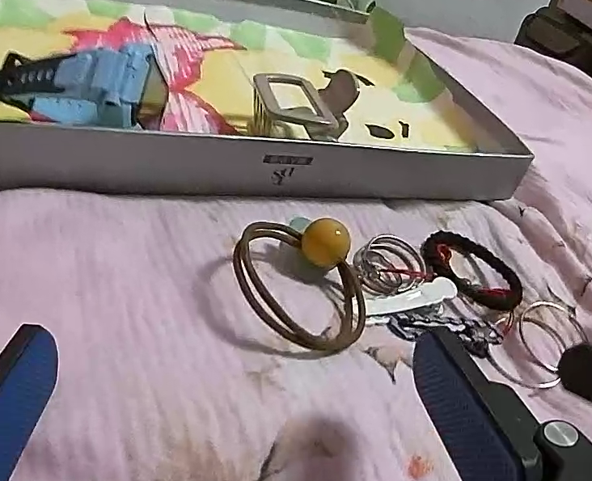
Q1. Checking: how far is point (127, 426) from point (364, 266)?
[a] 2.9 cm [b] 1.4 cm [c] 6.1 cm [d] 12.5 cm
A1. d

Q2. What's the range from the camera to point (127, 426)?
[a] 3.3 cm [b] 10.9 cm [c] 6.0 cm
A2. b

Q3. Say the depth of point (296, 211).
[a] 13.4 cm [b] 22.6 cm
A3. b

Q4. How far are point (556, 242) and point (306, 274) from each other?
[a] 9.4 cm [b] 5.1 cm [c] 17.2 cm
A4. c

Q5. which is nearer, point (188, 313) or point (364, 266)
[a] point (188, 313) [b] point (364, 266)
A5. a

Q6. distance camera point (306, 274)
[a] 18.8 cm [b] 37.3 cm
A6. a

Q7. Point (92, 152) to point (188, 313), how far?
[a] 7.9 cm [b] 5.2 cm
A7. a

